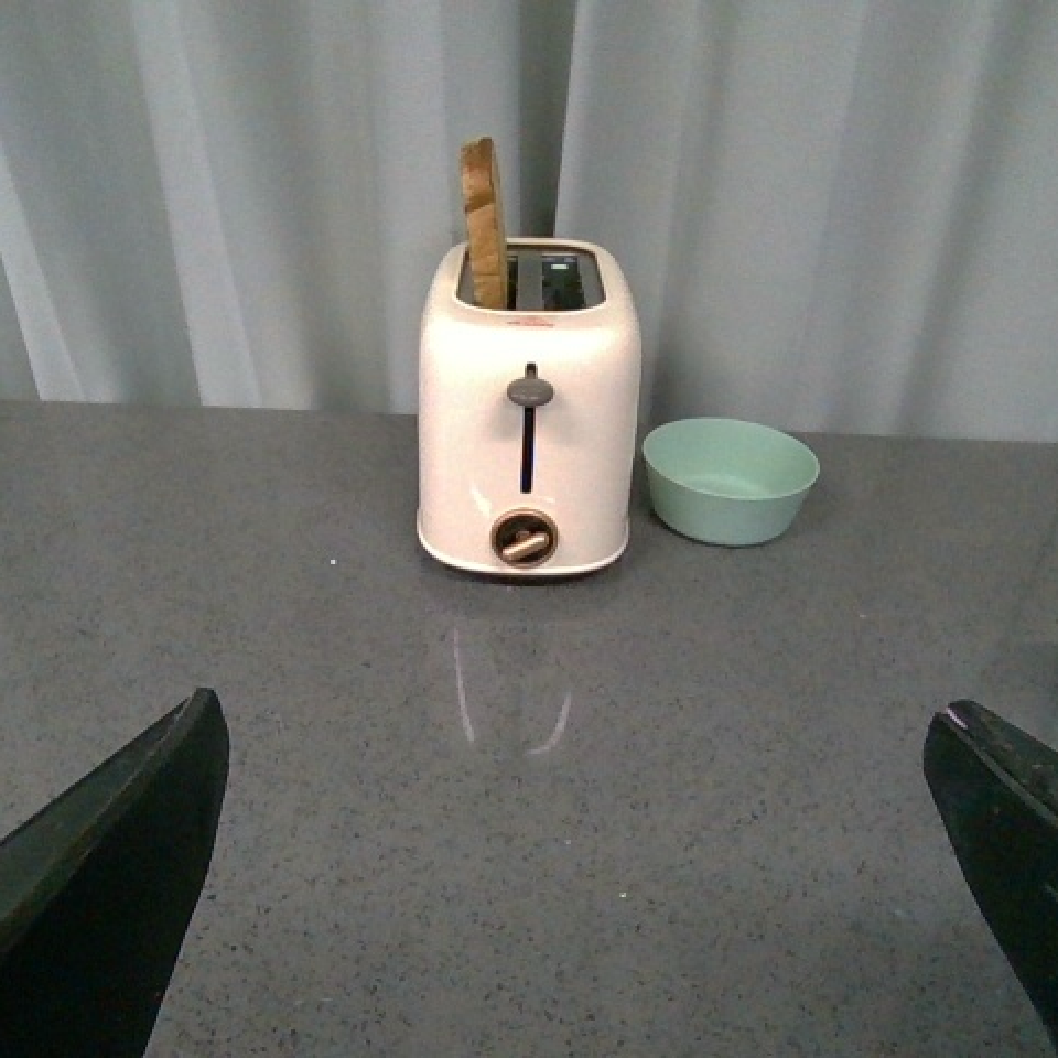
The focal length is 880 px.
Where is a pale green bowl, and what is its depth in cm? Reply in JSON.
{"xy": [719, 463], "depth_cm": 67.2}
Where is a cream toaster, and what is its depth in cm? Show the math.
Location: (527, 386)
Endpoints: (419, 406), (635, 409)
Apparent span = sqrt((635 - 419)^2 + (409 - 406)^2) = 216 px
Real span ≈ 12.1 cm
Distance from the camera = focal length * real span / apparent span = 880 * 12.1 / 216 = 49.3 cm
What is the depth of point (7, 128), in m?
0.642
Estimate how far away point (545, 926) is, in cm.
34.9
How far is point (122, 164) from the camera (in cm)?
68.2
